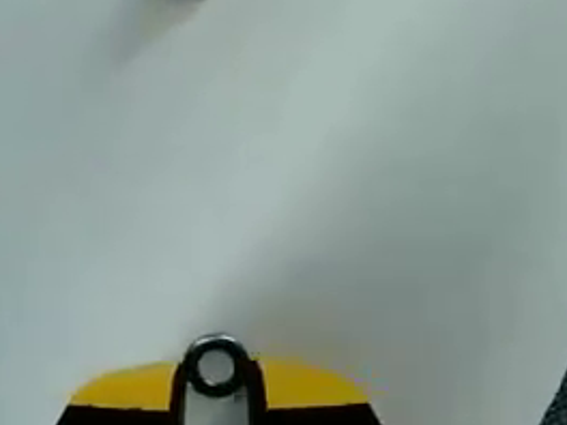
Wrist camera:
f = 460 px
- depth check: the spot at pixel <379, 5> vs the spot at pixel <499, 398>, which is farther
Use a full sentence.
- Of the two, the spot at pixel <379, 5> and the spot at pixel <499, 398>, the farther is the spot at pixel <379, 5>.
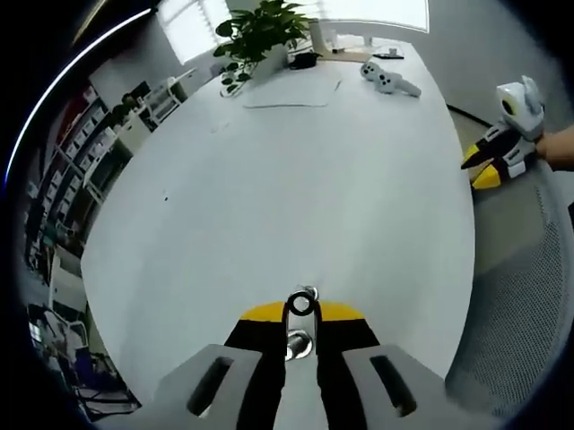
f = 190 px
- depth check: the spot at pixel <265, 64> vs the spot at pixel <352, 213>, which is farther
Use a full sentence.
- Of the two, the spot at pixel <265, 64> and the spot at pixel <352, 213>, the farther is the spot at pixel <265, 64>.
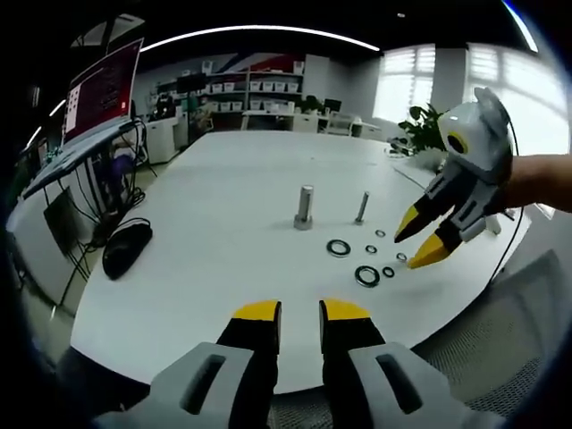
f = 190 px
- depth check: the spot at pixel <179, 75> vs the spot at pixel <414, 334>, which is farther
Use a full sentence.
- Of the two, the spot at pixel <179, 75> and the spot at pixel <414, 334>, the farther is the spot at pixel <179, 75>.
